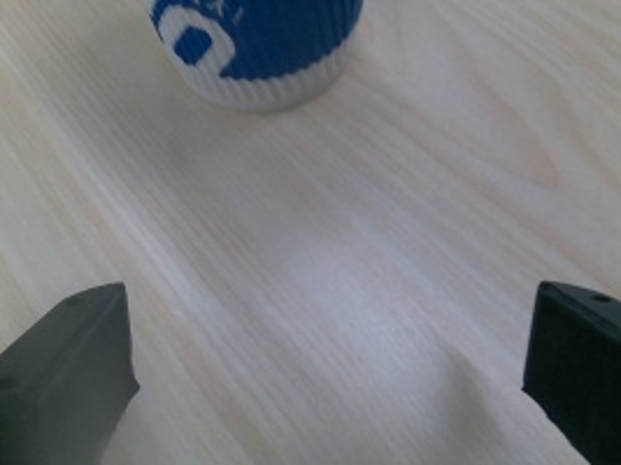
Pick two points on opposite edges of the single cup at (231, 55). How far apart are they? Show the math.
True size: about 4.8 cm
Opposite edges: (170, 55), (343, 55)
Size in pixels = 343 - 170 = 173 px
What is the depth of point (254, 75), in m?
0.14
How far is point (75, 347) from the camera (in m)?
0.07
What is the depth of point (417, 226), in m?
0.14
